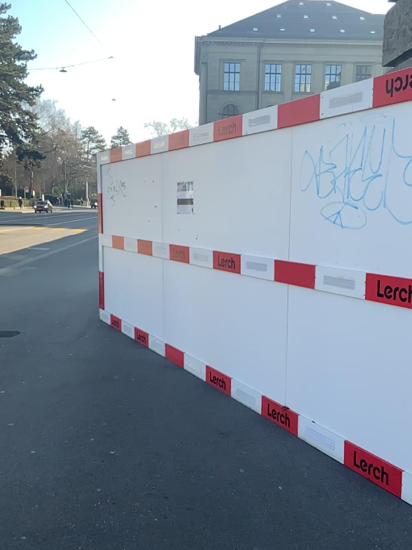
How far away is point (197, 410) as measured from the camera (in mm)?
4781

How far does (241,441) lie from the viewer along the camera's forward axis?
4.23m

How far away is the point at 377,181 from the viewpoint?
3.55 meters

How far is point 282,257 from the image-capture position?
176 inches

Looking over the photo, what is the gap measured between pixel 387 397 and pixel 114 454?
164 centimetres

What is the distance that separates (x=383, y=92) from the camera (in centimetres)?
344

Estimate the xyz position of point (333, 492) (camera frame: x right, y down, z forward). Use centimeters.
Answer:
(67, 115, 351)

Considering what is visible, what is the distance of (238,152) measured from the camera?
4.94m

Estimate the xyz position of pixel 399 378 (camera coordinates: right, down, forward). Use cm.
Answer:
(100, 53, 344)

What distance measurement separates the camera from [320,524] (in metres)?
3.16

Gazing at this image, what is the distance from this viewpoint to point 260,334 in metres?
4.79

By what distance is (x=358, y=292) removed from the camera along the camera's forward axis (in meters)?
3.73

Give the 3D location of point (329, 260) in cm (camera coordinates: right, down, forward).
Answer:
(73, -8, 399)

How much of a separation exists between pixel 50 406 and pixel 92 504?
156cm
